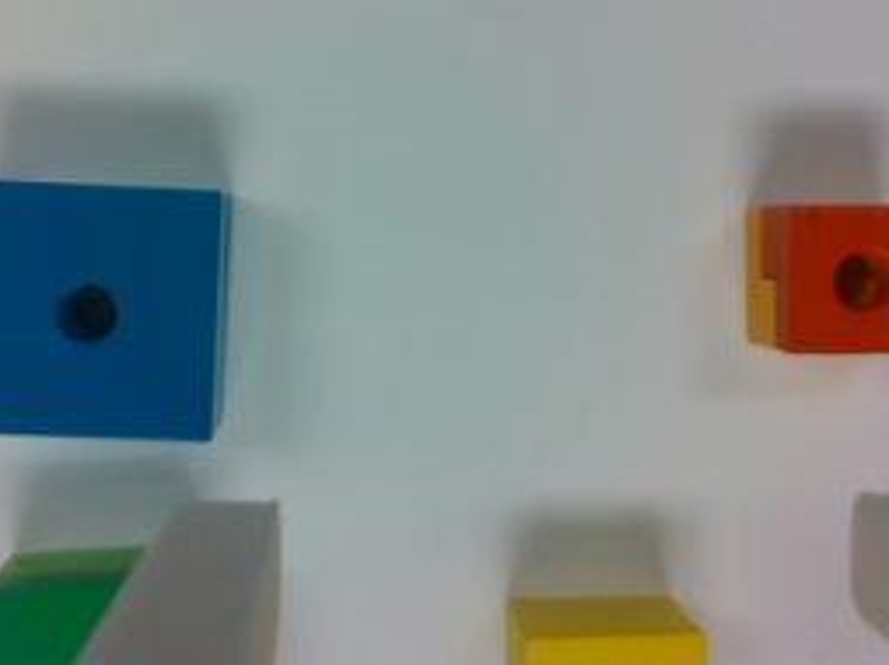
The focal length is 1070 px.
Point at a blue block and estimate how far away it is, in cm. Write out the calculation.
Location: (89, 320)
Edges: (86, 436), (95, 188)
Size in the image = √((95 − 86)² + (436 − 188)²) = 248 px
Real size ≈ 6.8 cm
Depth = focal length × real size ÷ size in the image = 1070 × 6.8 ÷ 248 = 29.3 cm
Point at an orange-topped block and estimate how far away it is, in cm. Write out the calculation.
Location: (817, 257)
Edges: (818, 208), (818, 351)
Size in the image = 351 − 208 = 143 px
Real size ≈ 3.9 cm
Depth = focal length × real size ÷ size in the image = 1070 × 3.9 ÷ 143 = 29.2 cm
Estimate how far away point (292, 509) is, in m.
0.322
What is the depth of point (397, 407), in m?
0.321
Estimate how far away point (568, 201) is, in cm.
31.9
